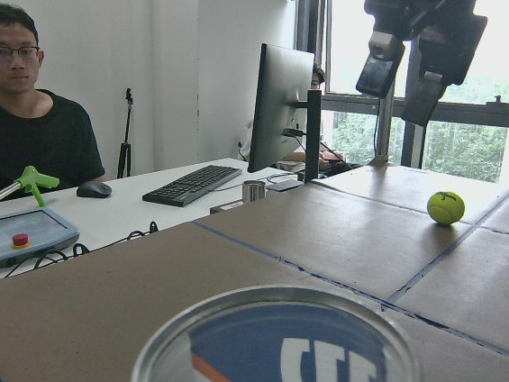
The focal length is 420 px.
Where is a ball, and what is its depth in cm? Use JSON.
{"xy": [445, 206], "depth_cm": 80.1}
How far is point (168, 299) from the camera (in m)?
0.54
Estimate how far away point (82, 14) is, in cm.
249.8
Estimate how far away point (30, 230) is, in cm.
93.3
